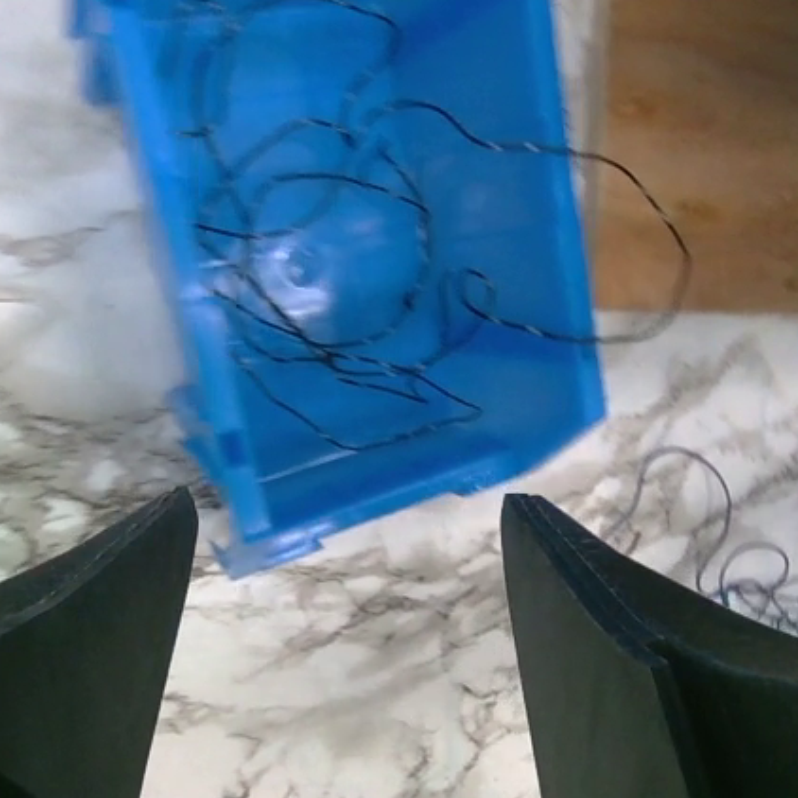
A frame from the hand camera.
Prompt: Looking down the gripper's axis, how far ahead of the tips is the wooden board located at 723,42?
A: 4.4 inches B: 13.6 inches C: 9.3 inches D: 6.4 inches
Response: B

Prompt: If you want to line up with the blue bin located at 449,401, is it a left or a right move?
A: left B: right
Response: B

Prompt: Robot self-check: advance 4 inches in gripper direction; still short of the blue bin located at 449,401?
A: Yes B: No
Response: A

Prompt: Determine the left-right offset of the wooden board from the fingertips.
A: 7.8 inches right B: 7.8 inches left
Response: A

